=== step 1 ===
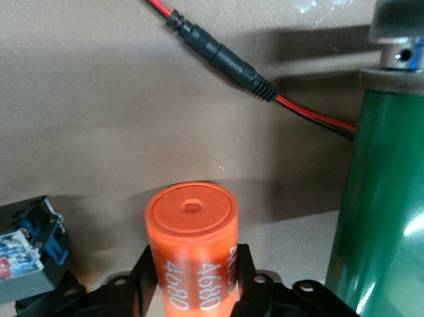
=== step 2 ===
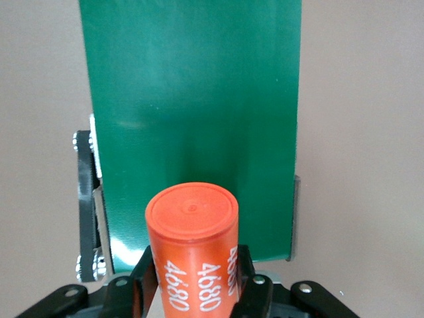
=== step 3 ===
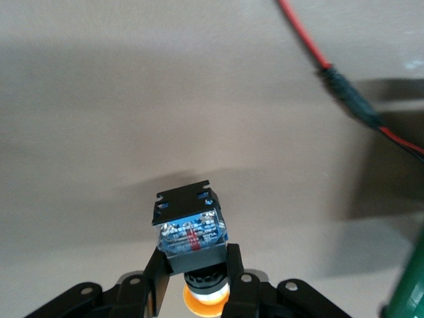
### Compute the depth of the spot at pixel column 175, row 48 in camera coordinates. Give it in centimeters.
13.9

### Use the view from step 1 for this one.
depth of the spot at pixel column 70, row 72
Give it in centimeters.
11.1

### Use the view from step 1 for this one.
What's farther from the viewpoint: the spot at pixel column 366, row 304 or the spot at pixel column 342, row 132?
spot at pixel column 342, row 132

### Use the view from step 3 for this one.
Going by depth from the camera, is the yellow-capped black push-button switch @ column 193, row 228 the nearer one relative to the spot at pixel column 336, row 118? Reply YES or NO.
YES

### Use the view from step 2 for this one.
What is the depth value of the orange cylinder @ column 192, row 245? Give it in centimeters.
11.2

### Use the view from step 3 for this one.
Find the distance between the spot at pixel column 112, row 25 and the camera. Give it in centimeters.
13.0

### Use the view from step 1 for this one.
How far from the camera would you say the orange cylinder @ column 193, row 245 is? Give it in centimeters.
11.4

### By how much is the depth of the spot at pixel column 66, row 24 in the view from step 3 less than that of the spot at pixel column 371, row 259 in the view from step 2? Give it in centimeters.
19.0

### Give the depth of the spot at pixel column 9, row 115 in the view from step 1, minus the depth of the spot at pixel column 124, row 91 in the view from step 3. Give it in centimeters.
-3.1

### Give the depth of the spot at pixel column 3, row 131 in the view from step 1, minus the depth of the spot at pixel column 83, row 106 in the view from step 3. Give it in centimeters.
-2.8

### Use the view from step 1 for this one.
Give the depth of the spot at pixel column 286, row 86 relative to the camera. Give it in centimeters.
13.3

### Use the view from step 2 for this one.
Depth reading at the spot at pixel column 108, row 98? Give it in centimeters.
17.6

